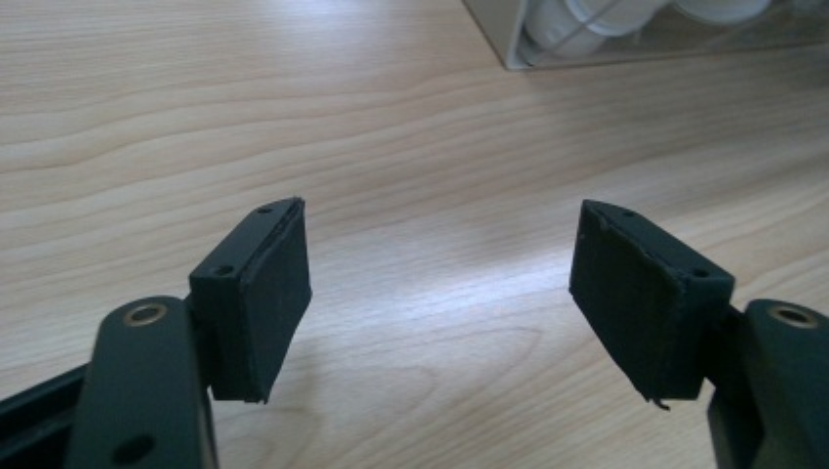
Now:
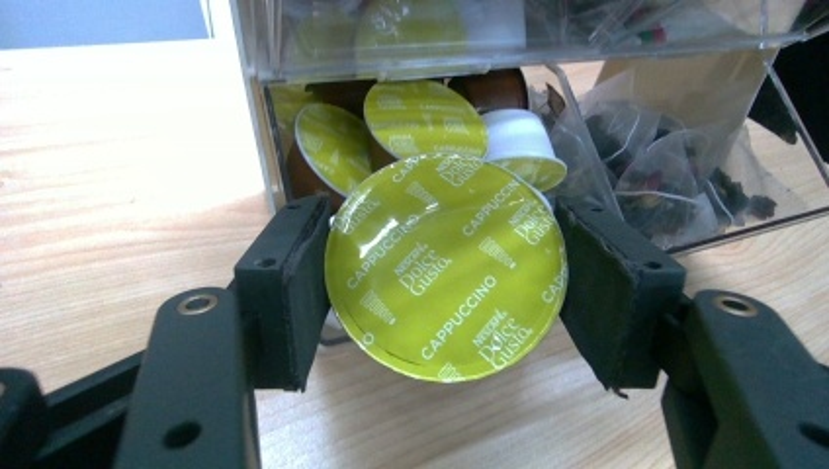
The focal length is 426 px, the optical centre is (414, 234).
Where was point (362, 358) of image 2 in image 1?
[565, 83]
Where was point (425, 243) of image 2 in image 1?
out of view
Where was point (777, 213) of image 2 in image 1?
out of view
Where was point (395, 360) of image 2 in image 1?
moved
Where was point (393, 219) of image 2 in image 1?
out of view
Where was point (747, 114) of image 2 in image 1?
out of view
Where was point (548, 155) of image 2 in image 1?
out of view
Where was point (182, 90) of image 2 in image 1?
out of view
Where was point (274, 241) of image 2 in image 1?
on the gripper
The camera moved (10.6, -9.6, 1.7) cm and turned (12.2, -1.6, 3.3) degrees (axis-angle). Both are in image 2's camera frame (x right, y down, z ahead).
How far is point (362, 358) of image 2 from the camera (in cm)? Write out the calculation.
Same point in image 1: (565, 83)
Lens distortion: small
Without the rotation = (565, 83) rotated by (-12.2, 1.6, -3.3) degrees = (564, 170)
Parallax in x = 564 - 362 = 202 px
Pixels from centre = 564 - 414 = 150 px
Depth = (focal length × move right - pixels from centre × move ahead) / parallax = (426 × 10.6 - 150 × 1.7) / 202 = (4515.6 - 255) / 202 = 4260.6 / 202 = 21.1 cm
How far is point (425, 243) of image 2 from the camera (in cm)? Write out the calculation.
Same point in image 1: out of view, so can't triangulate
Estimated depth ≈ 8.4 cm
